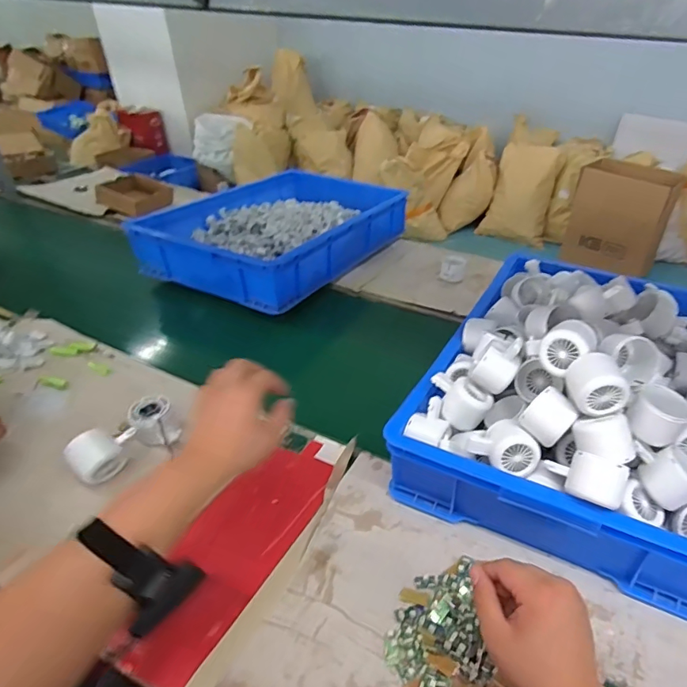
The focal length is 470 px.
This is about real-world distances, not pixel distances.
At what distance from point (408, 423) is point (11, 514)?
0.547m

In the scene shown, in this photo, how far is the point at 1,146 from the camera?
66.05 inches

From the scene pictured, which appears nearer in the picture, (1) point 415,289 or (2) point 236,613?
(2) point 236,613

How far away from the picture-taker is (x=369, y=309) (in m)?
1.066

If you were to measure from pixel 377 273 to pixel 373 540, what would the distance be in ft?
2.421

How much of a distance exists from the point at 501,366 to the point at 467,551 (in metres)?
0.231

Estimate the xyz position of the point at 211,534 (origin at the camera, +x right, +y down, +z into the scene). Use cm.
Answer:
(-14.9, 23.0, 60.0)

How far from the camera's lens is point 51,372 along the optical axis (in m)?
0.929

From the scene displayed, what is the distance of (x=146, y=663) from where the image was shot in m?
0.501

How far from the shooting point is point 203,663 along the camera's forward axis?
497mm

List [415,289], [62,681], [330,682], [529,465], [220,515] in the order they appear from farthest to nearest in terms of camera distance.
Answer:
[415,289] → [220,515] → [529,465] → [330,682] → [62,681]

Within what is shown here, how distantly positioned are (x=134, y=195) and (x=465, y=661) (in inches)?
60.21

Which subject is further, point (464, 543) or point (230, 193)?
point (230, 193)

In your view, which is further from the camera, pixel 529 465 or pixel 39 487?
pixel 39 487

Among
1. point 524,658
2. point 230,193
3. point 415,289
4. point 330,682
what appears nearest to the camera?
point 524,658

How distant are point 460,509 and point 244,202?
1.084 meters

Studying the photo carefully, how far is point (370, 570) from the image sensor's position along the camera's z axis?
0.557 metres

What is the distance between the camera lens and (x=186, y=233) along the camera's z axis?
1245mm

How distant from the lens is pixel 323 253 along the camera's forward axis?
1077 mm

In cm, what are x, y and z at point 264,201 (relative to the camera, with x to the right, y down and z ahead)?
(-20.2, -40.3, 141.9)

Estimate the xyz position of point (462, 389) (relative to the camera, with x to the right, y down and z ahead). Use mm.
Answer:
(159, 59, 589)

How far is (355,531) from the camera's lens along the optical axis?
600 millimetres

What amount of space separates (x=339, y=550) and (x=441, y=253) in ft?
2.837
